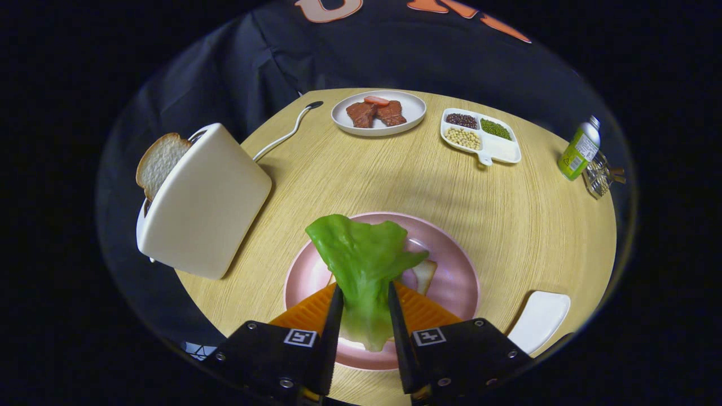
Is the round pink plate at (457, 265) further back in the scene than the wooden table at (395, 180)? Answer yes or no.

No.

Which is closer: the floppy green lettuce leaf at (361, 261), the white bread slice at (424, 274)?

I'd say the floppy green lettuce leaf.

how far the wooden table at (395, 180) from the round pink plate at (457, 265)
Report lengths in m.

Just about 0.159 meters.

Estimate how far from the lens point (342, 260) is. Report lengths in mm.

The depth is 133 millimeters.

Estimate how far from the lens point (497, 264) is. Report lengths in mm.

Its depth is about 175 millimeters.

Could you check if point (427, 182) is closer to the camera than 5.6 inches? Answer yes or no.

No.

